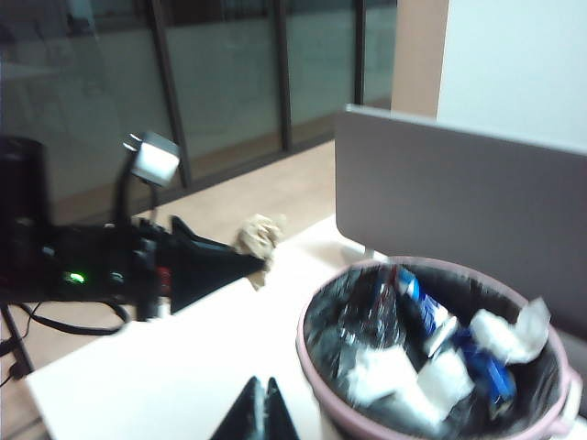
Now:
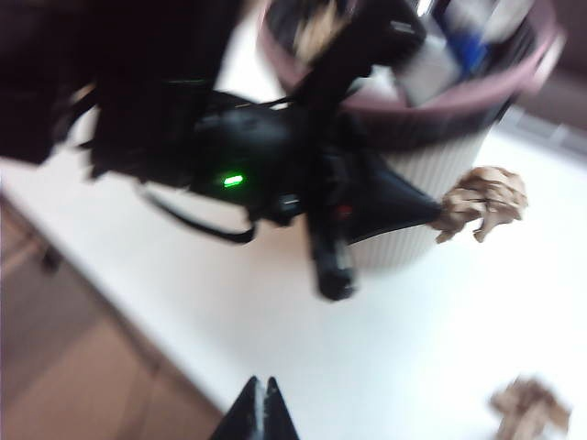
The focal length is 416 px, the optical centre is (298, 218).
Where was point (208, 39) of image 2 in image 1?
moved
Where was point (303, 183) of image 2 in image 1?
moved
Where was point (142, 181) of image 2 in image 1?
moved
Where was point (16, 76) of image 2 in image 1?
moved
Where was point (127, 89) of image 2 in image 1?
moved
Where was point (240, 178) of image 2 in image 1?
moved
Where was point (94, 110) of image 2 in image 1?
moved
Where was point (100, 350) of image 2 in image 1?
out of view
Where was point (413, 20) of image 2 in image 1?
moved
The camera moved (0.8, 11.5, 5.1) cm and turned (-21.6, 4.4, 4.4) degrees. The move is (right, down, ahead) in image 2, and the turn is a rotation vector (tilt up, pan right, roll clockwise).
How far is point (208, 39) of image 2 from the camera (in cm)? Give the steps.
In image 1: it moved, so can't triangulate
Depth by eye ~ 15.3 cm
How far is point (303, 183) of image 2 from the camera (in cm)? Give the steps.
In image 1: it moved, so can't triangulate
Depth by eye ~ 21.9 cm
